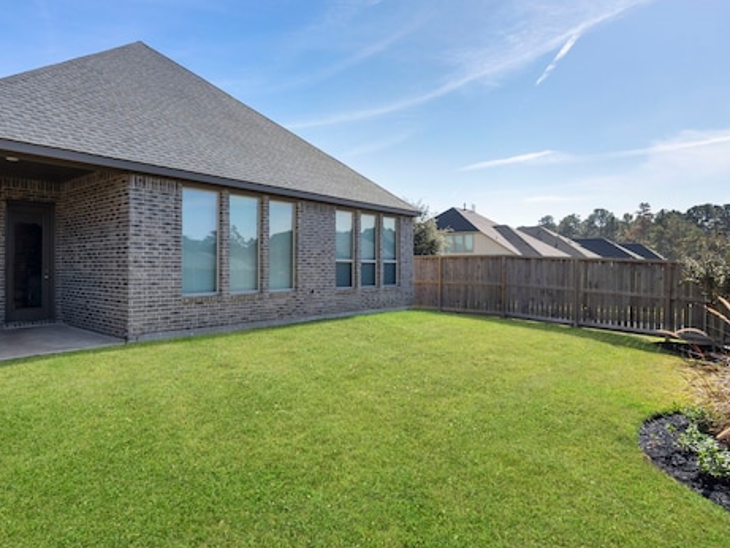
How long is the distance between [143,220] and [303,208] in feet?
13.6

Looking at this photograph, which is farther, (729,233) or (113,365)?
(729,233)

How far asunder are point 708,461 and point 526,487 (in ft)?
5.53

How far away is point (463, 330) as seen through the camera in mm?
10185

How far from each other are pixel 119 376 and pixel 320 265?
6.45 meters

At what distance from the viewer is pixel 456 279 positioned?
1433 cm

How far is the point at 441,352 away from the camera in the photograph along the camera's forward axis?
7.59m

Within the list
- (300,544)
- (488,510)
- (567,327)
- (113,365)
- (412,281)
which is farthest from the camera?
(412,281)

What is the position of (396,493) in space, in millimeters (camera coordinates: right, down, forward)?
(203, 1561, 3108)

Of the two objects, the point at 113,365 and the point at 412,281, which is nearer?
the point at 113,365

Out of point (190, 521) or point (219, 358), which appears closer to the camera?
point (190, 521)

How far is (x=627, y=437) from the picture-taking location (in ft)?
14.5

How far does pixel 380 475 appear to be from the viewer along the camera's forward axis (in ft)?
10.9

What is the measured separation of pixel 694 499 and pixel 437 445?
71.8 inches

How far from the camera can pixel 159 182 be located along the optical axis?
7.51 meters

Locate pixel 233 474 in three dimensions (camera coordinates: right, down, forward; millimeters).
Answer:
(-1019, 1523, 3172)

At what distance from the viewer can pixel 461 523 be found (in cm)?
284

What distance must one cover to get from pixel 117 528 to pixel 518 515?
2560 millimetres

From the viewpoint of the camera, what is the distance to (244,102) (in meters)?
13.2

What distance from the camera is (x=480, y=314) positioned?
1359 centimetres

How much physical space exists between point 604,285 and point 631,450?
811cm

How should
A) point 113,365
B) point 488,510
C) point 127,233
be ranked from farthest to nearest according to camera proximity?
point 127,233 > point 113,365 > point 488,510

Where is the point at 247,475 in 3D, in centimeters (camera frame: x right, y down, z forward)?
(-91, 153, 317)
